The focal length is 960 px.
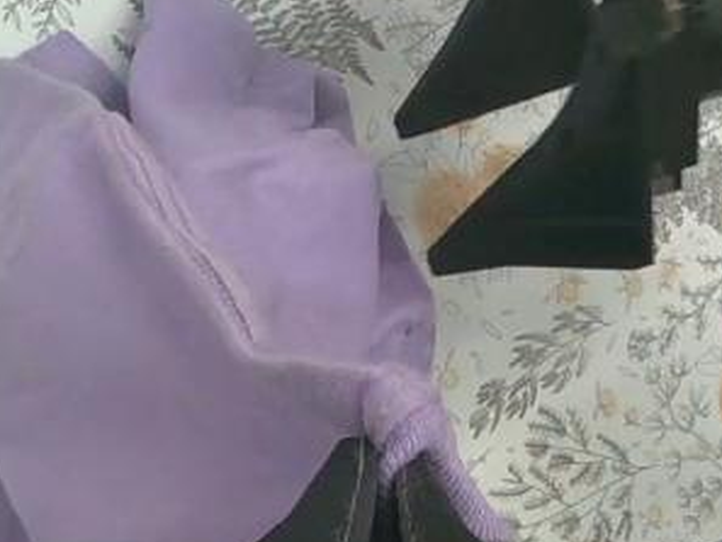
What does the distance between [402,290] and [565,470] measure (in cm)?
16.5

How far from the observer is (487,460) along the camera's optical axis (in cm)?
44.8

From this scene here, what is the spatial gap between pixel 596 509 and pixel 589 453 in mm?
29

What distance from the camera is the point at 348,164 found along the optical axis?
342 mm

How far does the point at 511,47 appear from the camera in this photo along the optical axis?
0.38 m

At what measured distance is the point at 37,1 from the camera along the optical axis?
38.1 cm

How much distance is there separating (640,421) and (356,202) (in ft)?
0.81

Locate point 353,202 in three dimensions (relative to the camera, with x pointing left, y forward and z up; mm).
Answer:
(2, 337, 23)

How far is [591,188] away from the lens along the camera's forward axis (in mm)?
316

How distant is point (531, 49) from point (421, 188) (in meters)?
0.10

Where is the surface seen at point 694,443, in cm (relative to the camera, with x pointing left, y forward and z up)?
(-18.5, 51.8, -9.6)

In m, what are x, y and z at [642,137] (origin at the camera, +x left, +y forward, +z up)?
(-0.086, 0.290, 0.040)

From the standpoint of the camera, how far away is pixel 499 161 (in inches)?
18.99

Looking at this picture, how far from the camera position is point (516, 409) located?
46.2cm

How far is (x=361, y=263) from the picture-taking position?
1.094 ft

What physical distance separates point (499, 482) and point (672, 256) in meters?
0.18

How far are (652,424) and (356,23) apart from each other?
0.26m

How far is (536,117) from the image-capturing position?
49.9 cm
